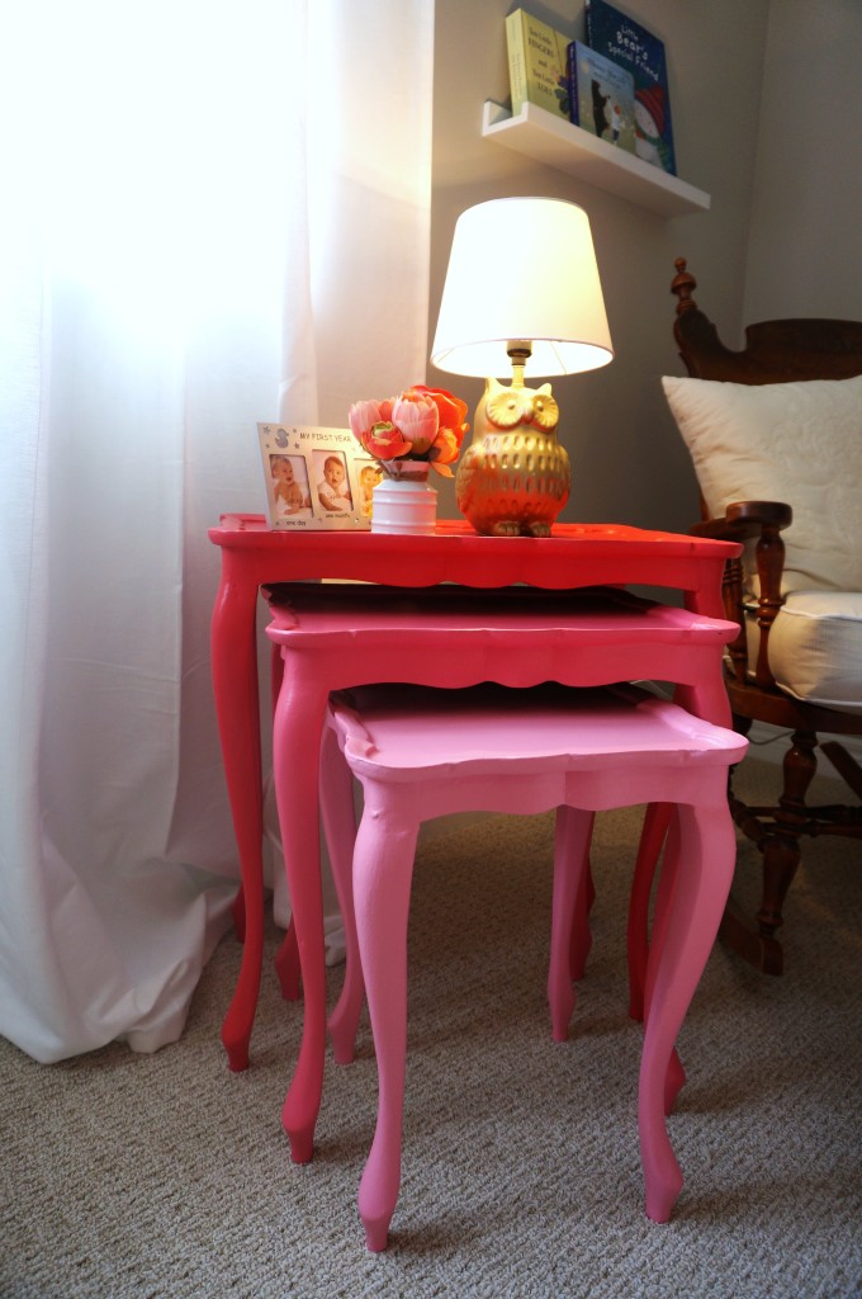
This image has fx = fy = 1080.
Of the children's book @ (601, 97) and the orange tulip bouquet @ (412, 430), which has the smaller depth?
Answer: Pretty sure it's the orange tulip bouquet.
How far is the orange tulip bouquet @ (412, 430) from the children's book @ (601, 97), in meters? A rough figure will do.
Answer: ~1.1 m
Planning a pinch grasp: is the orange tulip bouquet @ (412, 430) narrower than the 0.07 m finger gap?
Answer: no
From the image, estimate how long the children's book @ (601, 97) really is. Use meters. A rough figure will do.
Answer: About 0.2 m.
